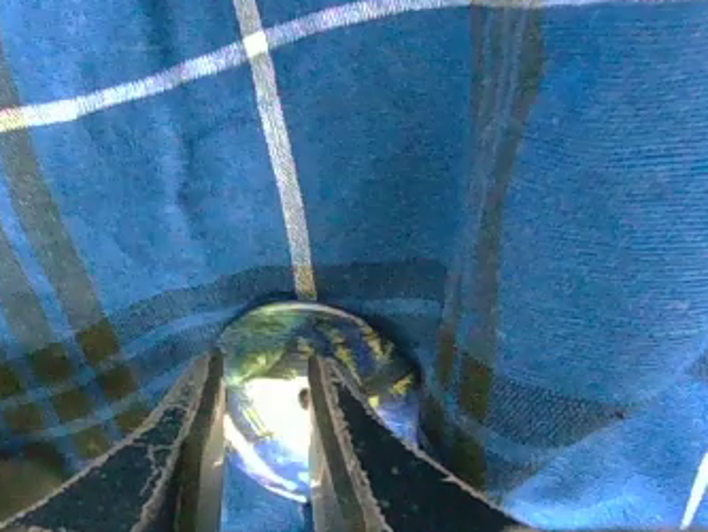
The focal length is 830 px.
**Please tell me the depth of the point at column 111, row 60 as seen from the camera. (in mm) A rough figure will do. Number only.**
118

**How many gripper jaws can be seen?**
Two

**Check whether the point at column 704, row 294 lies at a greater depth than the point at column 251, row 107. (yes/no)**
No.

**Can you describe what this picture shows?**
A shiny, round, multicoloured object lies on blue plaid fabric, with the two dark jaws of a gripper reaching over it.

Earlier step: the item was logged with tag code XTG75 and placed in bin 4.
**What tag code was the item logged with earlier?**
XTG75

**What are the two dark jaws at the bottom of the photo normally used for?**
Gripping and picking up objects

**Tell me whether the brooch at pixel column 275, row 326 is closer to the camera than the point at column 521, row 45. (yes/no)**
No.

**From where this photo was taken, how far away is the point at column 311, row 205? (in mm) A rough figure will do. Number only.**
128

